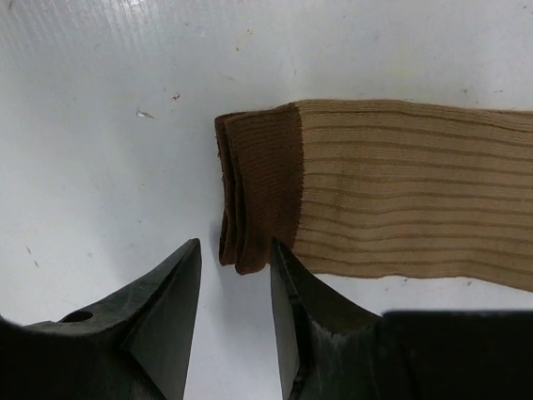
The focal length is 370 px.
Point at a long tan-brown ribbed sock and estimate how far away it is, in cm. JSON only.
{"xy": [376, 189], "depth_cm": 15.0}
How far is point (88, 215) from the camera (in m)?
0.165
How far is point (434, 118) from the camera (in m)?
0.141
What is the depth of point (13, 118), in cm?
14.7
